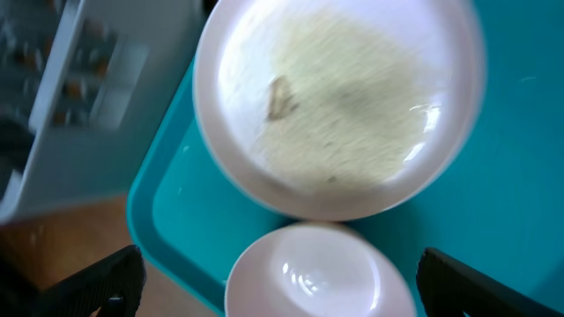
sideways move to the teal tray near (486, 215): 0.142 metres to the right
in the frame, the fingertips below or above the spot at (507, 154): below
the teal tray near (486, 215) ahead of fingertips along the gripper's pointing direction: 0.090 metres
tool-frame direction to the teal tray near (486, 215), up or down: down
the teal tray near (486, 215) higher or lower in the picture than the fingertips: higher
